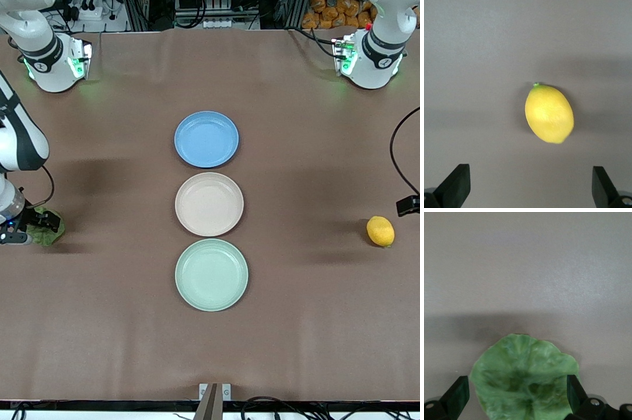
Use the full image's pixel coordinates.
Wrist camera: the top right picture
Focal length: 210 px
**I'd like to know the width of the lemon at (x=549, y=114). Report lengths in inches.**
Around 3.2 in.

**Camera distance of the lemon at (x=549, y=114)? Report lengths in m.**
Around 0.288 m.

